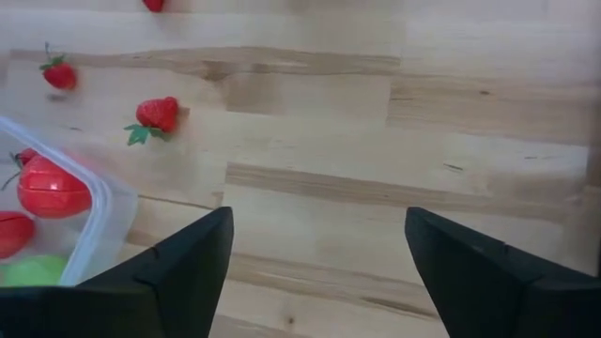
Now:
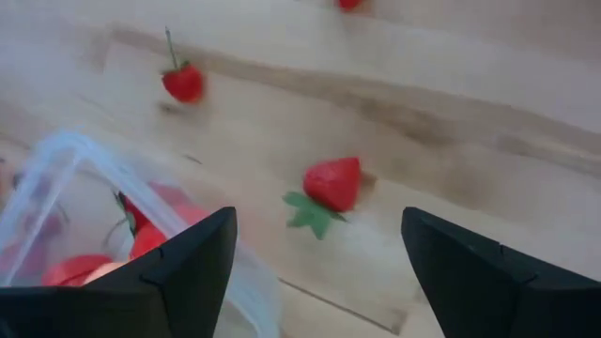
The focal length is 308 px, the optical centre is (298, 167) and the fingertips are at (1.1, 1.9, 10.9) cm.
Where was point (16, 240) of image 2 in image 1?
out of view
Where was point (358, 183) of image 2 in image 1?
[176, 113]
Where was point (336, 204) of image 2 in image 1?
[159, 125]
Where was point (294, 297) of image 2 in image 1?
[150, 206]
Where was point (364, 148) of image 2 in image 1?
[179, 92]
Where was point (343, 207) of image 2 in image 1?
[165, 128]
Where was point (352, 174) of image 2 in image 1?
[168, 106]
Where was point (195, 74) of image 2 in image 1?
[67, 67]
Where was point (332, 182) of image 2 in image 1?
[154, 111]
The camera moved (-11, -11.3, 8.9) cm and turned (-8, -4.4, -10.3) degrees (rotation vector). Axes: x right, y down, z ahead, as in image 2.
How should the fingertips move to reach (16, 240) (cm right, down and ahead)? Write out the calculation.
Match in image 1: out of view, so can't triangulate
Depth by eye ≈ 18.4 cm
Right of the camera ≈ -17.1 cm
Down from the camera ≈ 4.4 cm
From the fingertips = (right, down, depth) - fingertips = (-17.1, 4.4, 18.4) - (1.1, 1.9, 10.9) = (-18.2, 2.5, 7.5) cm
Is that point where the fingertips would close? no
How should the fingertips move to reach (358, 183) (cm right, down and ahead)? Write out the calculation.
Match in image 1: (176, 113)
Lens distortion: small
Corrected for the turn = (176, 113) rotated by (8, 4.4, 10.3) degrees = (214, 50)
Parallax in x = 214 - 358 = -144 px
Pixels from centre = 214 - 298 = -84 px
Depth = (focal length * move right - pixels from centre * move ahead) / parallax = (308 * (-11) - (-84) * 8.9) / (-144) = (-3388 - (-747.6)) / (-144) = -2640.4 / (-144) = 18.3 cm
Right of the camera = (x - centre x) * depth / focal length = (358 - 298) * 18.3 / 308 = 3.6 cm
Down from the camera = (y - centre y) * depth / focal length = (183 - 167) * 18.3 / 308 = 1.0 cm
From the fingertips = (right, down, depth) - fingertips = (3.6, 1.0, 18.3) - (1.1, 1.9, 10.9) = (2.5, -0.9, 7.4) cm
Is that point where the fingertips would close? no
